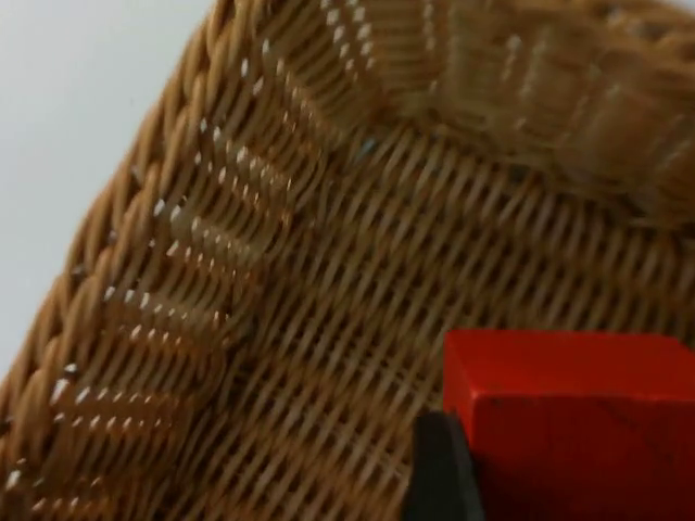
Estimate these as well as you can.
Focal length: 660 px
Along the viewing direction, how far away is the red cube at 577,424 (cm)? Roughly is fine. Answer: Roughly 10 cm.
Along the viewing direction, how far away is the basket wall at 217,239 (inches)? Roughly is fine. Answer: Somewhere near 7 in.
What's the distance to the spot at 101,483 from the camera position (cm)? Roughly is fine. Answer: The camera is 19 cm from the spot at 101,483.
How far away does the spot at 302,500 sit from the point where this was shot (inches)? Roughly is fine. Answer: 8 in or so.
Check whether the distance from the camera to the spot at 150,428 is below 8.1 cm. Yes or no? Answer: No.
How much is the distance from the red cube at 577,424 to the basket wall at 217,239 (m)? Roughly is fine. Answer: Roughly 0.12 m in a straight line.
